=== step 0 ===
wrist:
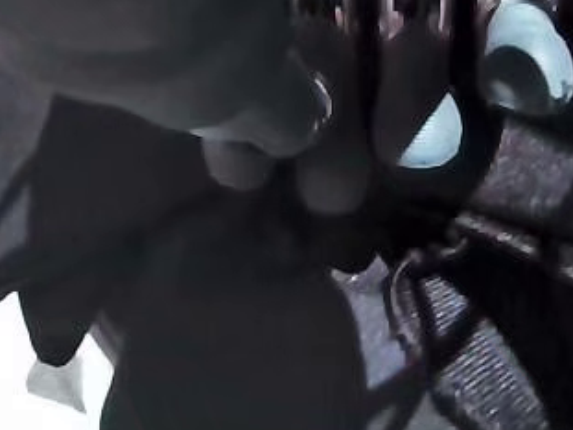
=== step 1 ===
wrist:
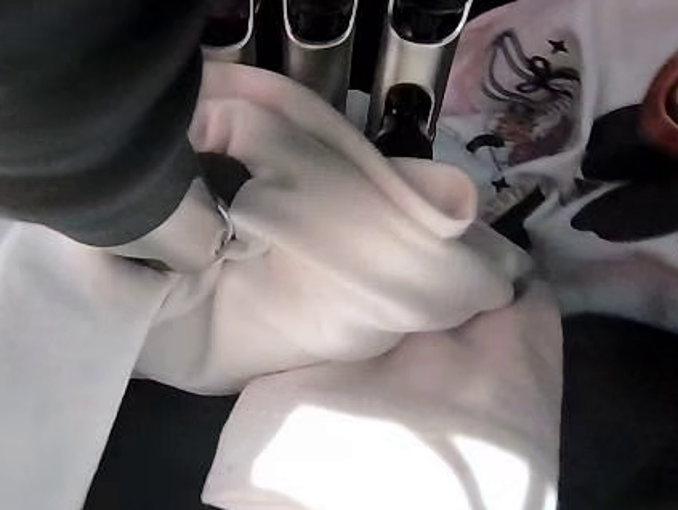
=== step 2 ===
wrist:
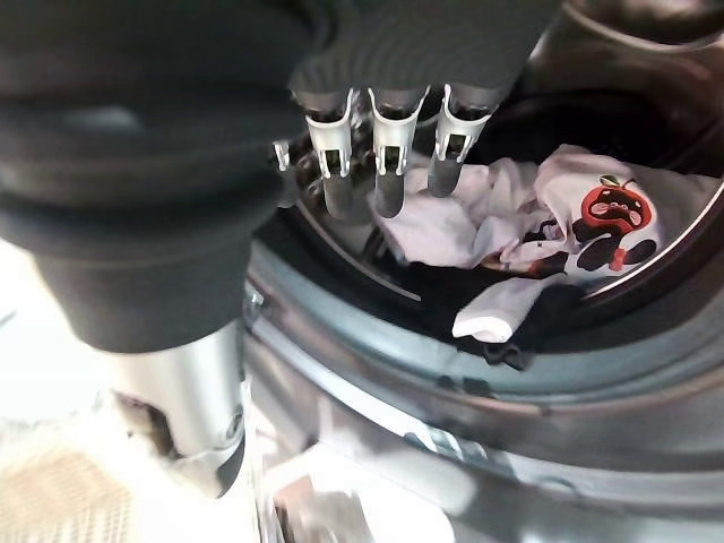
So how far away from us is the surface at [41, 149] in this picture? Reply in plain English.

Seen from the camera, the surface at [41, 149] lies at a depth of 42 millimeters.

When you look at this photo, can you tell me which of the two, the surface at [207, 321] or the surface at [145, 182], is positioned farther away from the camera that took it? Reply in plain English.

Of the surface at [207, 321] and the surface at [145, 182], the more remote from the camera is the surface at [207, 321].

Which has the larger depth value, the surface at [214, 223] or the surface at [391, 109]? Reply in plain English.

For the surface at [214, 223] versus the surface at [391, 109], the deeper object is the surface at [391, 109].

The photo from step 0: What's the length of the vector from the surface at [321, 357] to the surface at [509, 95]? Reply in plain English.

The straight-line distance between the surface at [321, 357] and the surface at [509, 95] is 65 millimeters.

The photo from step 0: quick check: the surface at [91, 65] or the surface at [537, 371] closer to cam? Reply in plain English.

When the surface at [91, 65] and the surface at [537, 371] are compared by distance to the camera, the closer is the surface at [91, 65].

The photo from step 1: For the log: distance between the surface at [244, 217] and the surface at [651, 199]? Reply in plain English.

The 3D distance between the surface at [244, 217] and the surface at [651, 199] comes to 99 millimeters.

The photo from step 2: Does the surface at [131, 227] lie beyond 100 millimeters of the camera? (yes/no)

No.

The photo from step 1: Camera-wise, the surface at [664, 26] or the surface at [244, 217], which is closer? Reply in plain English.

Comparing how far the surface at [664, 26] and the surface at [244, 217] are from the camera, the nearer is the surface at [244, 217].

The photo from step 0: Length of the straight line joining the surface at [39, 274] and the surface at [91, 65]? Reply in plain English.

As the crow flies, the surface at [39, 274] to the surface at [91, 65] is 82 millimeters.

